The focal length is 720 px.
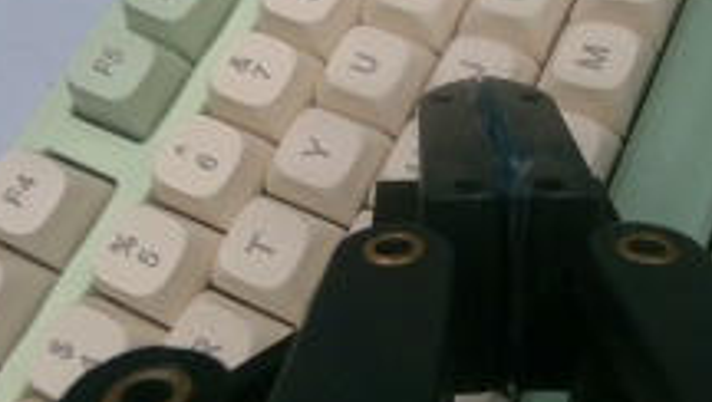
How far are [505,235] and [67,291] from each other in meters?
0.084

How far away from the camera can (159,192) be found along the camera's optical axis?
130mm

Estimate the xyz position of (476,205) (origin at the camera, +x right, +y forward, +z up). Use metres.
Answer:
(0.014, 0.082, -0.001)

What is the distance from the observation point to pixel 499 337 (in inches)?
3.37

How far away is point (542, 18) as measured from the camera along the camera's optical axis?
126 mm

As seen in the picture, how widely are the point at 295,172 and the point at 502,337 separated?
0.053 metres

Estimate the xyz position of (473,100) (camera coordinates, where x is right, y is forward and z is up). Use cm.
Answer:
(1.7, 10.3, 1.5)

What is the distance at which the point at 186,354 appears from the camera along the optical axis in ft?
0.227

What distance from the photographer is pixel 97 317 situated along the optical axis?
12.2 centimetres

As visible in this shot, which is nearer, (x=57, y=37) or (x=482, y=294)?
(x=482, y=294)

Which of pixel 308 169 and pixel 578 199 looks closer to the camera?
pixel 578 199

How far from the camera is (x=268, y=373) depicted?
72 mm

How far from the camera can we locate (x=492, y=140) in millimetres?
92

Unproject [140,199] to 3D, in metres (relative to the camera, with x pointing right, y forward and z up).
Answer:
(-0.038, 0.133, 0.000)

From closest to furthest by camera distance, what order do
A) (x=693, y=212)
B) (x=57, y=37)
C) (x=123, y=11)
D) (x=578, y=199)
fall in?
(x=578, y=199)
(x=693, y=212)
(x=123, y=11)
(x=57, y=37)

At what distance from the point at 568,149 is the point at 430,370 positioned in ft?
0.131

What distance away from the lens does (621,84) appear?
115 millimetres

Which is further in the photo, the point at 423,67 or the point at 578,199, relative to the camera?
the point at 423,67

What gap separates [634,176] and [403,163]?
0.038 meters

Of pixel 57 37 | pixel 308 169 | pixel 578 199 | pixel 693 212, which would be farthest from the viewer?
pixel 57 37

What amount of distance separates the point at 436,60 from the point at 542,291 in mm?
63

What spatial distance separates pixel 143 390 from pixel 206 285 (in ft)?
0.196

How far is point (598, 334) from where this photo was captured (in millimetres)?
71
